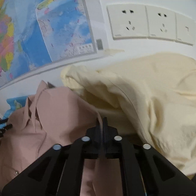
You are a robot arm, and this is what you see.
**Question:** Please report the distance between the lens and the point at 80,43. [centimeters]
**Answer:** 20.0 cm.

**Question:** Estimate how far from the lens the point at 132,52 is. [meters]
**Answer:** 0.202 m.

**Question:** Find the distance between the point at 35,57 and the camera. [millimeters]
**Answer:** 226 mm.

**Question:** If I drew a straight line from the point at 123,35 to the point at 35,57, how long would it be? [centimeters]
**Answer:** 25.9 cm.

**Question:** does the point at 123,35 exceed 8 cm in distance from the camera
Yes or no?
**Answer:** Yes.

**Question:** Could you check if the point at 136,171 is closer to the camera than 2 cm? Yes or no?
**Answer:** No.

